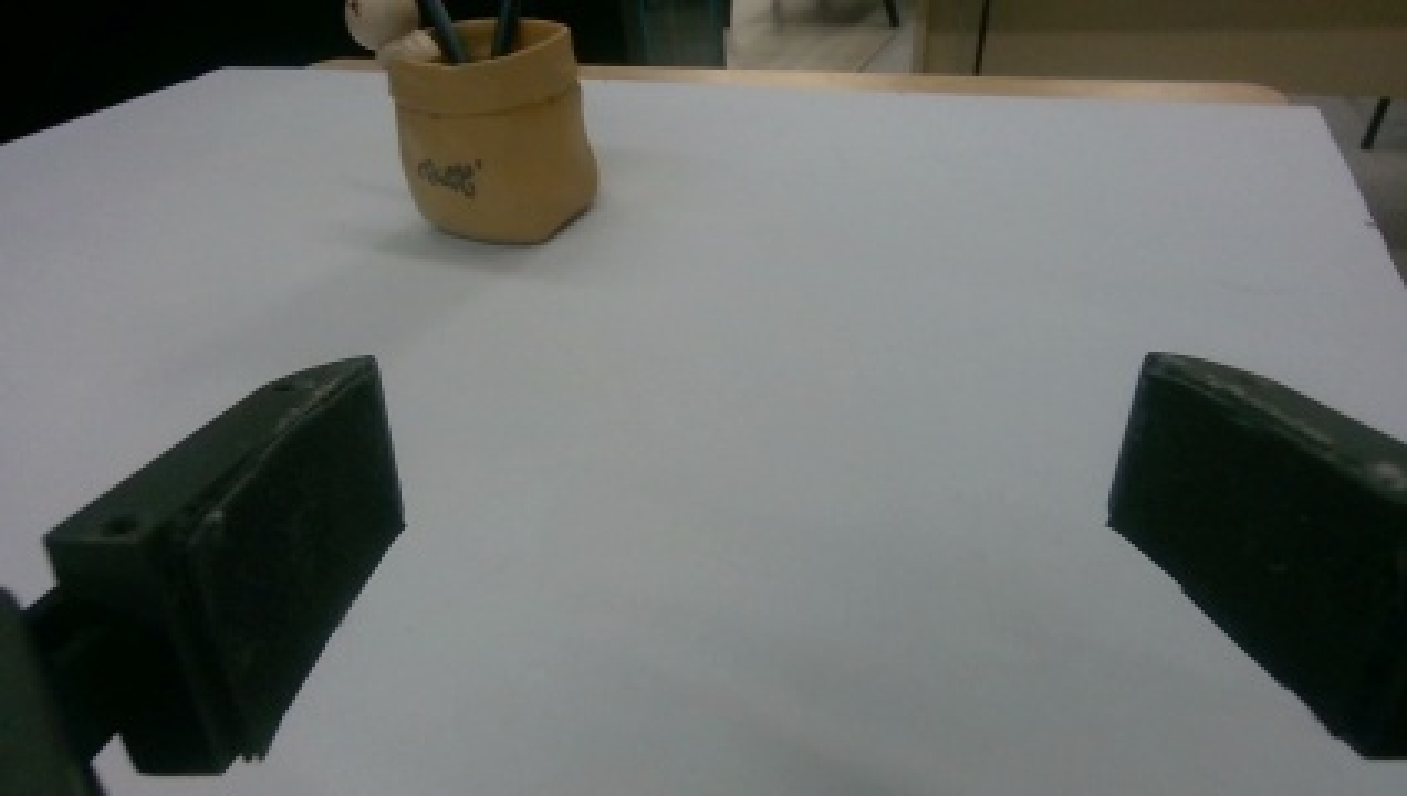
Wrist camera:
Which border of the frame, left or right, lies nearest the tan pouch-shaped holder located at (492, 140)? left
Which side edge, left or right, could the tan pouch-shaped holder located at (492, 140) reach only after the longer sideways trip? right
